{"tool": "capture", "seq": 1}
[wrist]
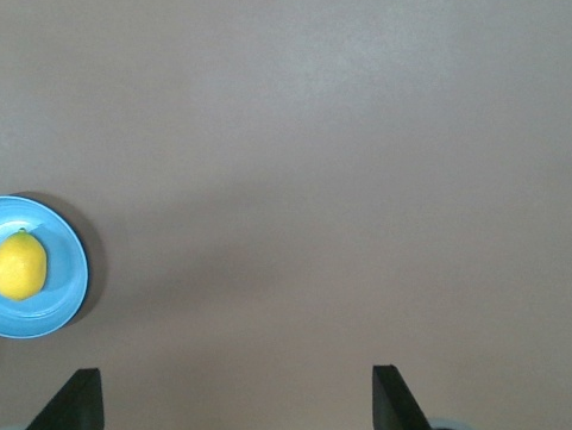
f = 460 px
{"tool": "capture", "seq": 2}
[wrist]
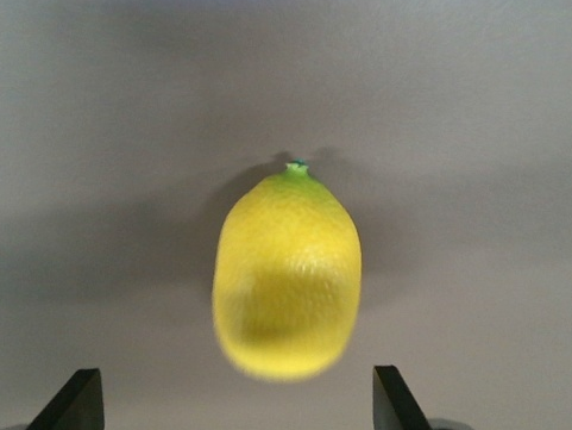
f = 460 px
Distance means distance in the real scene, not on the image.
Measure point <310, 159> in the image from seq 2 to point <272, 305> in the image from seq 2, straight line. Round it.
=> around 7 cm
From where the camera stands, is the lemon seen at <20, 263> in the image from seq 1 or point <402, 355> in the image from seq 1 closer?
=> the lemon seen at <20, 263> in the image from seq 1
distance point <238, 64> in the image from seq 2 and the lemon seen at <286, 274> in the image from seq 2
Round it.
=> around 9 cm
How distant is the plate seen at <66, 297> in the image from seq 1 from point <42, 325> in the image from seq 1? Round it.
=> around 5 cm
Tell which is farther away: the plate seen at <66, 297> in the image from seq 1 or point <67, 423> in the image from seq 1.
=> the plate seen at <66, 297> in the image from seq 1
